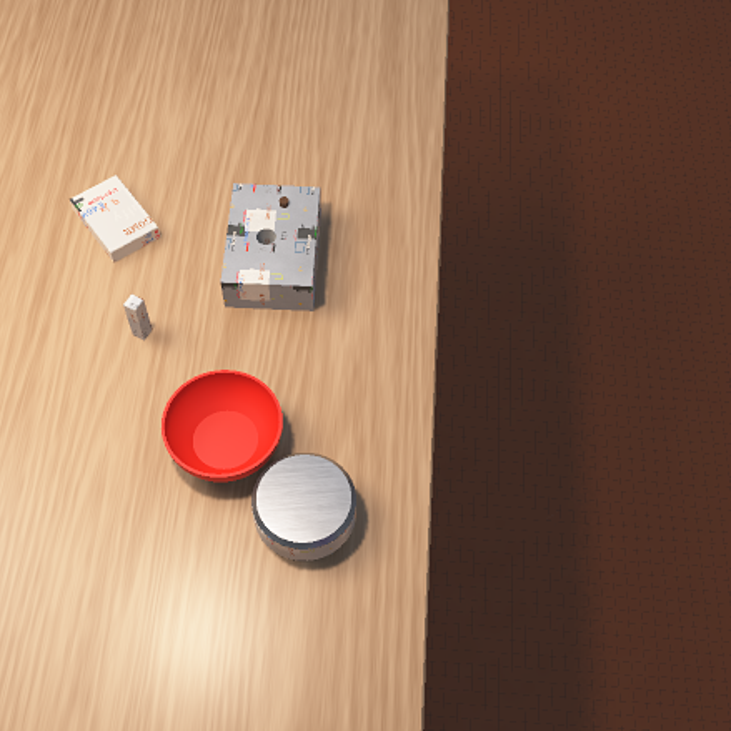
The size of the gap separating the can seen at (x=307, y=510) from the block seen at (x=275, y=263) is 16.1 cm.
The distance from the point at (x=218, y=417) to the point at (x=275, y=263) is 15.0 cm.
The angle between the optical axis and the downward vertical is 31 deg.
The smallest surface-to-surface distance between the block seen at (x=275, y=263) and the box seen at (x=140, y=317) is 6.9 cm.
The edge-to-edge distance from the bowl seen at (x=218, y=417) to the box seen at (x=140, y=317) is 7.9 cm.
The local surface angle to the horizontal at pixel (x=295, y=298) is 90 deg.
